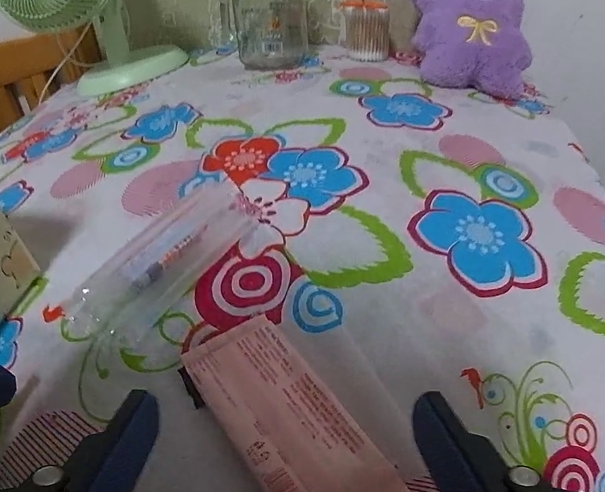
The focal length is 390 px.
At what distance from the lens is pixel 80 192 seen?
25.6 cm

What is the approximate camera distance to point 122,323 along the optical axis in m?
0.15

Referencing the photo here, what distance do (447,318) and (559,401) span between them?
0.06m

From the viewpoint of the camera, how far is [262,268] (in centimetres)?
18.6

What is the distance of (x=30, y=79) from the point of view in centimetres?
62.4

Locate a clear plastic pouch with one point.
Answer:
(155, 265)

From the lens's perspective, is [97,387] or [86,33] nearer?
[97,387]

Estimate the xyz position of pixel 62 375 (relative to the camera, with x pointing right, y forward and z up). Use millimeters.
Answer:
(-108, 144, -55)

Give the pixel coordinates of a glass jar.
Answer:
(273, 21)

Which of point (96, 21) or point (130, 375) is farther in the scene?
point (96, 21)

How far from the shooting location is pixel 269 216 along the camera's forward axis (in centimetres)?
21.7

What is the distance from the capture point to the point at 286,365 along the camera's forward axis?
137 mm

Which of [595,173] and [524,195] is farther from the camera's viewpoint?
[595,173]

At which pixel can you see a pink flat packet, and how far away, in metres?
(296, 439), 0.115 metres

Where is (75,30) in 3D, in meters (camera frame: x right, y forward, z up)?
(-0.391, 0.531, 0.400)

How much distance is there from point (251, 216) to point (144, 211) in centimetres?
7.5

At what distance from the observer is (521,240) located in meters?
0.20

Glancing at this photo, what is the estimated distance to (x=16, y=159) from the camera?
33.2cm

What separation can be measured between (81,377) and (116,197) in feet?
0.45

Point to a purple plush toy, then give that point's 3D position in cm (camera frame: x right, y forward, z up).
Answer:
[472, 18], at (18.0, 33.6, 24.6)

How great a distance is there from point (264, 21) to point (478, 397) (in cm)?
41.7

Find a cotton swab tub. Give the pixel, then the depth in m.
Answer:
[367,31], 0.422 m
